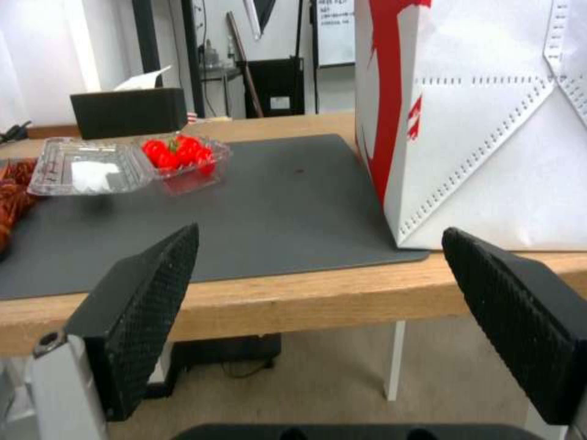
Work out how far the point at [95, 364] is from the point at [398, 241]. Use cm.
About 20.7 cm, straight-line.
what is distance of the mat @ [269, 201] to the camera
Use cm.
Close to 33.5 cm.
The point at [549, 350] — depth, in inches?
2.9 in, roughly.
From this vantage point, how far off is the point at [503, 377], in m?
The depth is 1.168 m.
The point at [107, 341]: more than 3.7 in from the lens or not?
No
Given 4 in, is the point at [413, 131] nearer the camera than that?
No
